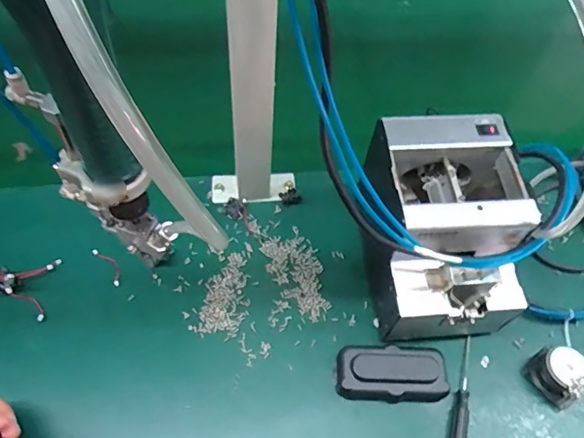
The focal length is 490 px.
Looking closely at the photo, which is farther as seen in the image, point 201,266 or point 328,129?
point 201,266

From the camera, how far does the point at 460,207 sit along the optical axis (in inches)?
17.05

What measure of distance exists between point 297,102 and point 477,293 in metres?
0.278

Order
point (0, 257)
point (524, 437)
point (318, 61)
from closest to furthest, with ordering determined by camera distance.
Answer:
point (318, 61) → point (524, 437) → point (0, 257)

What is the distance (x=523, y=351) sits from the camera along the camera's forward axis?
516 millimetres

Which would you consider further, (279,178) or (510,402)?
(279,178)

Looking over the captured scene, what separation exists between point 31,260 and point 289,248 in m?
0.292

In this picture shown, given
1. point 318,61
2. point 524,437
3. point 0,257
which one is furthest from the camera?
point 0,257

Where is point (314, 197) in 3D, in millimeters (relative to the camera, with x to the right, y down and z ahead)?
(26, -26, 582)

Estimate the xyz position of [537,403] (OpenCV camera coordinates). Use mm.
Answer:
(247, 185, 491)

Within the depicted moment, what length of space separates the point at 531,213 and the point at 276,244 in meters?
0.267

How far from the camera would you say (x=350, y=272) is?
0.543m

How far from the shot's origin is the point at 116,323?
19.93 inches

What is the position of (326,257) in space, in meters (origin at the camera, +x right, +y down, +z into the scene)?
(0.040, 0.044, 0.562)

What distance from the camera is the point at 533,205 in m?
0.436

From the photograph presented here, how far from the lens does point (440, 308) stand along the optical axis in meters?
0.456

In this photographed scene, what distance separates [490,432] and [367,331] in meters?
0.148

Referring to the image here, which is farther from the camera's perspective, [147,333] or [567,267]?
[567,267]

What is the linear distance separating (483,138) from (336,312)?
9.11 inches

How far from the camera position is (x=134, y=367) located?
485mm

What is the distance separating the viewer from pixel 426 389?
1.544 feet

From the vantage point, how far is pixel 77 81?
389 millimetres

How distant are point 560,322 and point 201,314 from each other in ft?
1.265
